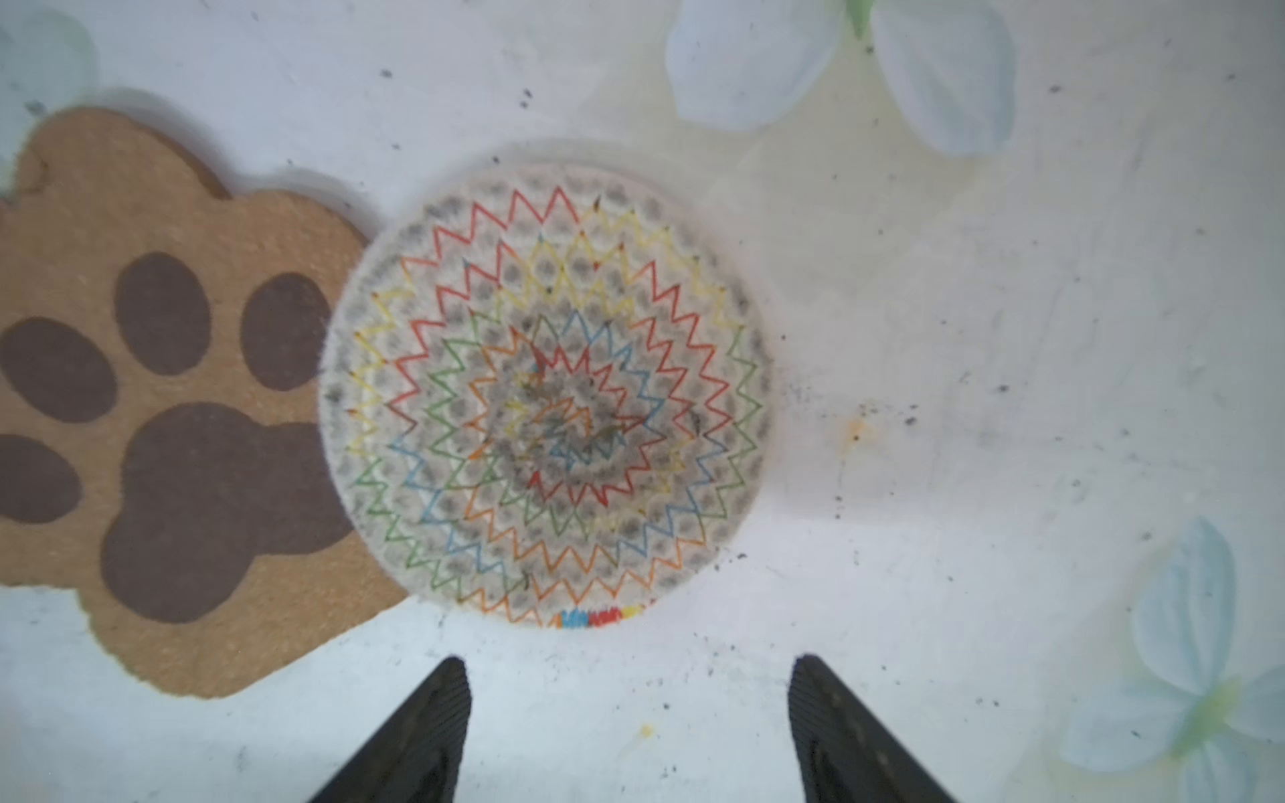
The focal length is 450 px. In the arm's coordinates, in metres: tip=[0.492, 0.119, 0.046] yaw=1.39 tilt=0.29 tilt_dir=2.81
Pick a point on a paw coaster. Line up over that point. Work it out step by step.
Paw coaster: at (171, 508)
Going straight down, the gripper lands at: (619, 611)
Error right in the picture ≈ -0.107 m
Error up in the picture ≈ 0.029 m
Picture right, in the arm's axes = (cos(yaw), sin(yaw)) = (cos(1.39), sin(1.39)) = (0.180, 0.984)
Picture up, in the arm's axes = (-sin(yaw), cos(yaw)) = (-0.984, 0.180)
Move = error right × picture right + error up × picture up = -0.107 × (0.180, 0.984) + 0.029 × (-0.984, 0.180) = (-0.048, -0.100) m
Goal = tip + move = (0.492, 0.119) + (-0.048, -0.100) = (0.444, 0.019) m
Distance to move = √((-0.048)² + (-0.100)²) = 0.111 m
Lined up before moving (within 0.02 m)? 0.111 ≥ 0.02, so no
